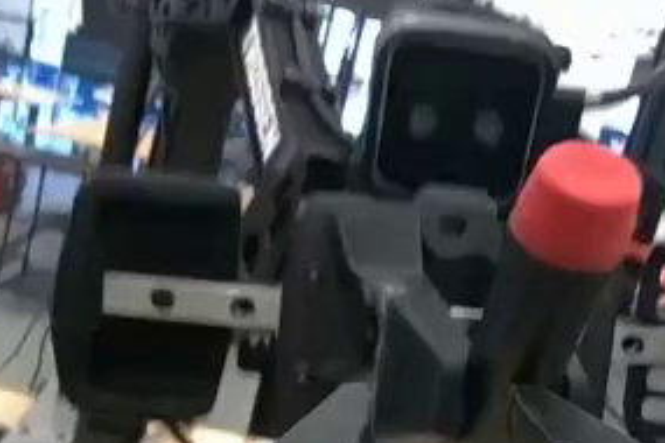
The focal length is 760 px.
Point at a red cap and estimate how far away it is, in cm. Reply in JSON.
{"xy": [575, 211], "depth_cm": 8.7}
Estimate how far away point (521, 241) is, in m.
0.09
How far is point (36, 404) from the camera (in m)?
0.69
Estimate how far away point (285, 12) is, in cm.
42.8
